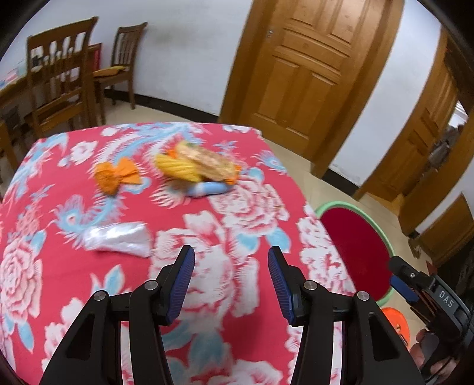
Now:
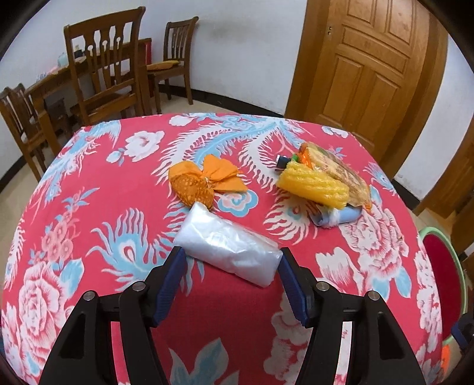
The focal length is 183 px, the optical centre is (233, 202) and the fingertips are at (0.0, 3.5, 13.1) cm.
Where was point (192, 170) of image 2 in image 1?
[107, 168]
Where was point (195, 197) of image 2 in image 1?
[104, 186]
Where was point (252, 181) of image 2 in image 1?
[149, 171]
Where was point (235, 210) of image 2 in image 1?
[134, 190]
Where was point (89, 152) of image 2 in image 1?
[46, 160]
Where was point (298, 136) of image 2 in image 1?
[195, 135]
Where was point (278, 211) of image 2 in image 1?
[162, 189]
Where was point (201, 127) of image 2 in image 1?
[123, 136]
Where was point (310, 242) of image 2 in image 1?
[181, 207]
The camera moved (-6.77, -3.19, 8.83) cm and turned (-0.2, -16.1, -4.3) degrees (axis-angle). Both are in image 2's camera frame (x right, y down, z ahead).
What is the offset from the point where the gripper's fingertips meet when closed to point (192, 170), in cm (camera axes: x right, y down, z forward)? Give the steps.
In image 1: (107, 168)
Lens distortion: too large to triangulate
Depth by eye ≈ 15.7 cm
Right of the camera ≈ -3.5 cm
Down from the camera ≈ -2.9 cm
From the fingertips = (right, down, depth) - fingertips = (-3.5, -2.9, 15.7) - (0.0, 3.5, 13.1) = (-3.5, -6.4, 2.6) cm
If I closed now, would that point be between the fingertips? no
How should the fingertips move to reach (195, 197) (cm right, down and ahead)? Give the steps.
In image 1: (104, 186)
Lens distortion: too large to triangulate
Depth by eye ≈ 14.1 cm
Right of the camera = (x - centre x) × depth / focal length = (195 - 233) × 14.1 / 183 = -2.9 cm
Down from the camera = (y - centre y) × depth / focal length = (197 - 202) × 14.1 / 183 = -0.4 cm
From the fingertips = (right, down, depth) - fingertips = (-2.9, -0.4, 14.1) - (0.0, 3.5, 13.1) = (-2.9, -3.9, 1.0) cm
If I closed now, would that point be between the fingertips? no
